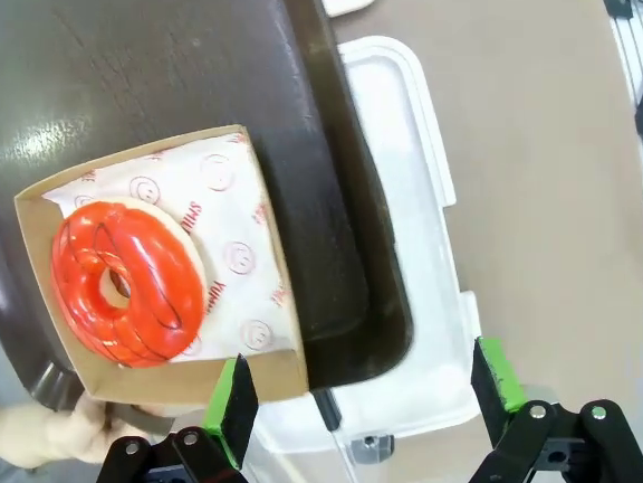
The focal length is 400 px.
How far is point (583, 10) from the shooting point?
1.090ft

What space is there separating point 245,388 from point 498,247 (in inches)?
14.26

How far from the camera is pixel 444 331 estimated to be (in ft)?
1.456

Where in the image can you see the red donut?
(127, 285)

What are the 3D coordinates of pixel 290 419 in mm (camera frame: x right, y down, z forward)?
(-41, 236, 501)

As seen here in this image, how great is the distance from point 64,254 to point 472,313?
0.385 meters

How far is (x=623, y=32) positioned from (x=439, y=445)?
2.259 ft

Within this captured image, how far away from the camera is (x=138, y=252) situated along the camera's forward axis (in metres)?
0.165

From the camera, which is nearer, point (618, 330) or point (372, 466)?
point (618, 330)

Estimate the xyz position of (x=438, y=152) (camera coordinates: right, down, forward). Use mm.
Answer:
(112, -85, 371)

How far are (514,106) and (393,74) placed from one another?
13.4cm

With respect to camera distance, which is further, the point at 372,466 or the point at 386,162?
the point at 372,466

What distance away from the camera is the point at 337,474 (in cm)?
53.3

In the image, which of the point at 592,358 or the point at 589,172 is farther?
the point at 592,358

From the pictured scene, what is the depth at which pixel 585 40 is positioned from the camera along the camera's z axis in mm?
343

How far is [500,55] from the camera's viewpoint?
1.186 ft

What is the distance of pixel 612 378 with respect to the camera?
0.456 meters

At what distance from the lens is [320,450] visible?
49.2 centimetres
